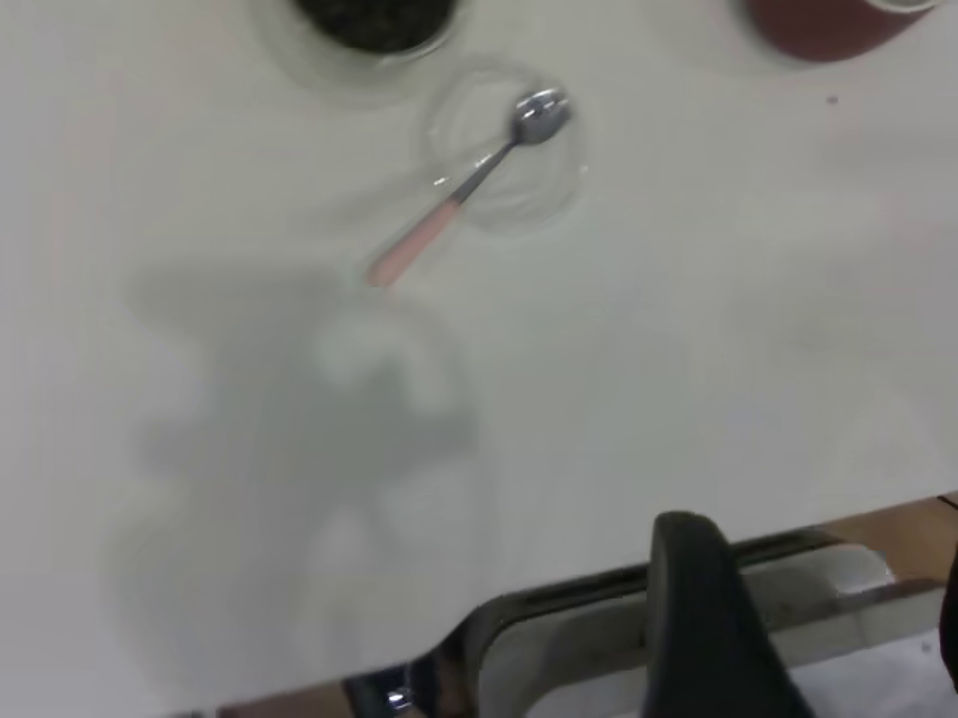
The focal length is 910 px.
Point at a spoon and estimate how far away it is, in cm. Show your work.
Position in the image: (544, 111)
Endpoints: (371, 283), (562, 92)
Span in pixels = √((562 − 371)² + (283 − 92)²) = 270 px
Physical span ≈ 14.6 cm
Depth = focal length × physical span ÷ span in pixels = 910 × 14.6 ÷ 270 = 49.2 cm
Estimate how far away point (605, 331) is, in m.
0.51
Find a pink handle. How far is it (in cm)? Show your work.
Position in the image: (394, 262)
Endpoints: (372, 284), (455, 201)
Span in pixels = √((455 − 372)² + (284 − 201)²) = 117 px
Physical span ≈ 6.3 cm
Depth = focal length × physical span ÷ span in pixels = 910 × 6.3 ÷ 117 = 49.0 cm
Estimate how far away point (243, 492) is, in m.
0.48
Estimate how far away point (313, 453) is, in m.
0.48
